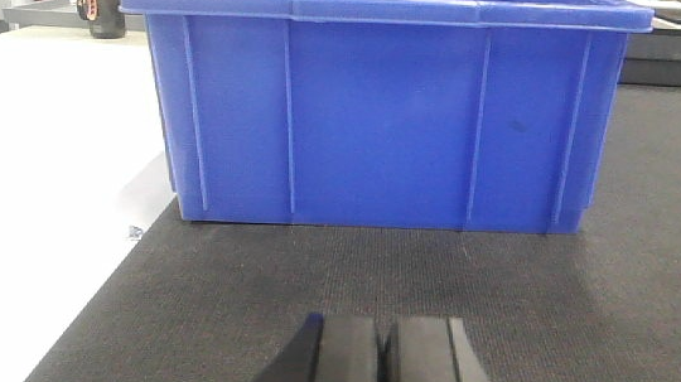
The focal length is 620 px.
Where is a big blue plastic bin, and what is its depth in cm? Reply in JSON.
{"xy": [366, 95], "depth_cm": 42.9}
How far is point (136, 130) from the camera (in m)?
0.78
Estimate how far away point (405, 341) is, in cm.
10.4
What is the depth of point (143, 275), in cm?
41.1
